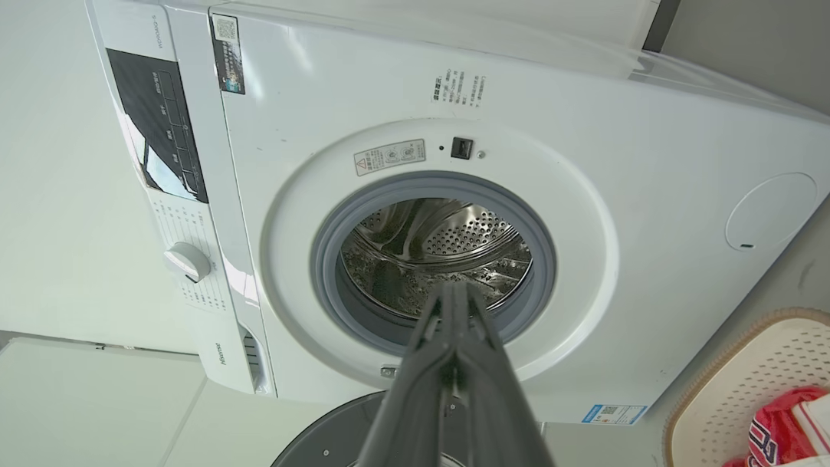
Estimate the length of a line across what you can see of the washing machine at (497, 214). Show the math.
Physical size: about 83.5 cm
Opposite edges: (142, 188), (792, 236)
Size in pixels = sqrt((792 - 142)^2 + (236 - 188)^2) = 652 px
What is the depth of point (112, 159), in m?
1.064
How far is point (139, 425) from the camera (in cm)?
115.3
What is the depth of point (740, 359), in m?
0.438
